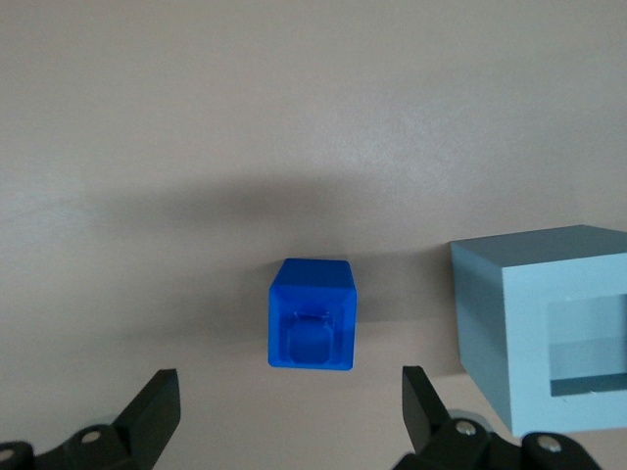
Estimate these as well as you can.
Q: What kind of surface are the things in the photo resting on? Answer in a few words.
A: A plain, smooth beige-grey surface.
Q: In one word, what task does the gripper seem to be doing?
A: Grasping
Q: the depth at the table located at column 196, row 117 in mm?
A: about 251 millimeters
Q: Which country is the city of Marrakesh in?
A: Marrakesh is in Morocco.
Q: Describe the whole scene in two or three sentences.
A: A small, deep blue block with a hollow in its face sits near the middle of a plain beige-grey surface. To the right is a larger light blue box-like object with a recessed opening, partly cut off by the edge of the photo. Two black gripper fingers reach in from the bottom, and soft shadows fall across the surface.
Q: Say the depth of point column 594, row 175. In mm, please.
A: about 250 millimeters
